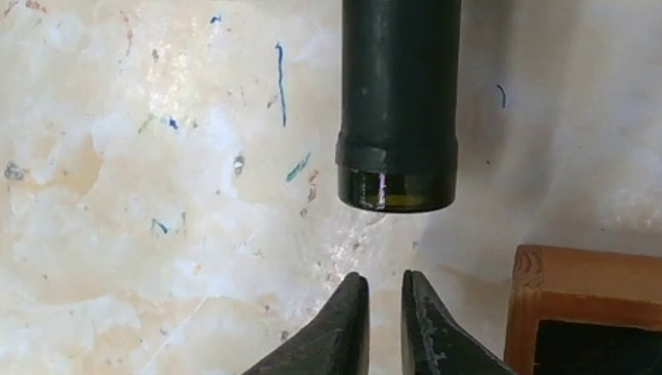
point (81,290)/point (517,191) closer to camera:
point (517,191)
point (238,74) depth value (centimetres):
19.4
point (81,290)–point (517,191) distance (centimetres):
15.1
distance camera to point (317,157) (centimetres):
18.9
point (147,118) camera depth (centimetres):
20.5
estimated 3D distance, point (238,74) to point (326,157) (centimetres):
3.8
